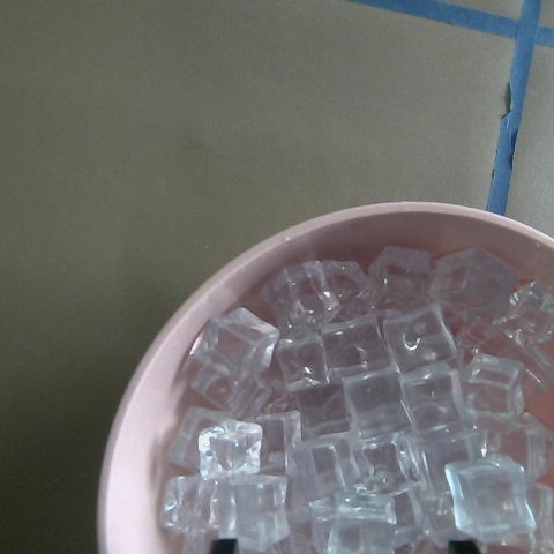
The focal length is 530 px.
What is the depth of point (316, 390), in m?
0.21
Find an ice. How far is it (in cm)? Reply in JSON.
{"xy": [419, 341], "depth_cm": 21.5}
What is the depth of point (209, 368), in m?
0.21
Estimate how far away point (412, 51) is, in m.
0.28
